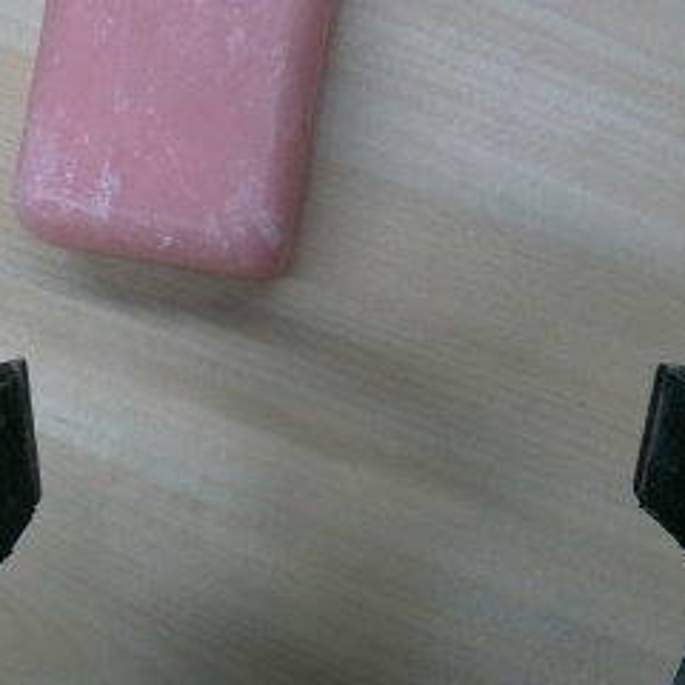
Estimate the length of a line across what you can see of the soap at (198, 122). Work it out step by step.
Actual size ≈ 5.2 cm
Edges: (29, 94), (311, 142)
Size in pixels = √((311 − 29)² + (142 − 94)²) = 286 px
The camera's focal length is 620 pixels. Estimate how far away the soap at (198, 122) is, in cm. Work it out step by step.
Depth = focal length × actual size ÷ size in pixels = 620 × 5.2 ÷ 286 = 11.3 cm
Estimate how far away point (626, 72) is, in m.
0.13
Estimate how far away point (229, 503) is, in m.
0.14
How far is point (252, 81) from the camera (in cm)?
10.9
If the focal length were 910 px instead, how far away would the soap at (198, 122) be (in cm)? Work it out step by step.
Depth = focal length × actual size ÷ size in pixels = 910 × 5.2 ÷ 286 = 16.5 cm
